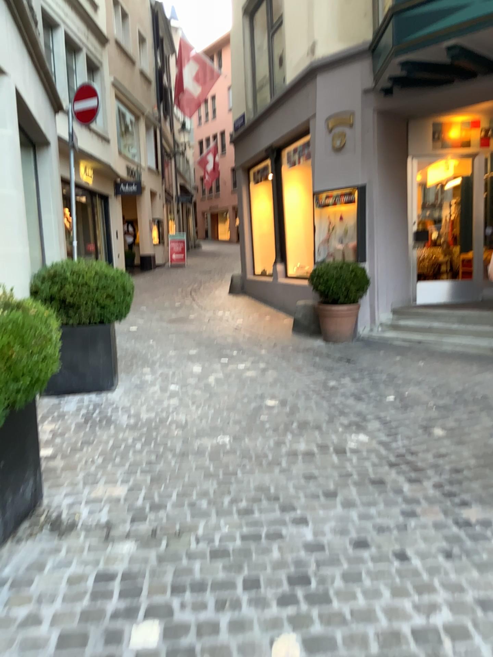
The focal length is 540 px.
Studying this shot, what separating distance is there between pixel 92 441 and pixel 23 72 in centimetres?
346

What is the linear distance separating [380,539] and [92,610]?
121 cm

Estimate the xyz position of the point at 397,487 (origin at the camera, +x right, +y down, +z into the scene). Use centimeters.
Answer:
(80, 87, 283)

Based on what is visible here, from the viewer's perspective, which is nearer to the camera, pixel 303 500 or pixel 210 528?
pixel 210 528

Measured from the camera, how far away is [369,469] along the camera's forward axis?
9.98 feet

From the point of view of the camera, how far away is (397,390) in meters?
4.53

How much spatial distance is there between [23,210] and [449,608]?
13.5 feet

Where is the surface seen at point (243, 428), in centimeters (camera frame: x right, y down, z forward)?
(-1, 73, 370)

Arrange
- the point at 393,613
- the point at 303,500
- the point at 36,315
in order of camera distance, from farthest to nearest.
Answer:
the point at 303,500
the point at 36,315
the point at 393,613

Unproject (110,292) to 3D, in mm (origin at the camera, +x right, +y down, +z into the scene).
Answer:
(-1164, -248, 4672)

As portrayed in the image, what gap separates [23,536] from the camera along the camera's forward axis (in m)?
2.38

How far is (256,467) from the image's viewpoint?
121 inches

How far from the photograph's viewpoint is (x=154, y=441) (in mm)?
3477

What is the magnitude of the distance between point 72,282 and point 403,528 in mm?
3307

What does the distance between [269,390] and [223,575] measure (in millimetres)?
2561

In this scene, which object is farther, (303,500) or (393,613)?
(303,500)

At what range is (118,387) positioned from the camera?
475cm

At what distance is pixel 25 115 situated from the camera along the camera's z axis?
15.6ft

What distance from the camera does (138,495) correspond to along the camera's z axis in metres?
2.74

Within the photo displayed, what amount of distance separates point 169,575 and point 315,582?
0.56 meters

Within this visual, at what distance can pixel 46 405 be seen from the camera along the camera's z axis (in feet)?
14.0

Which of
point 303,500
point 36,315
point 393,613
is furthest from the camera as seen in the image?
point 303,500
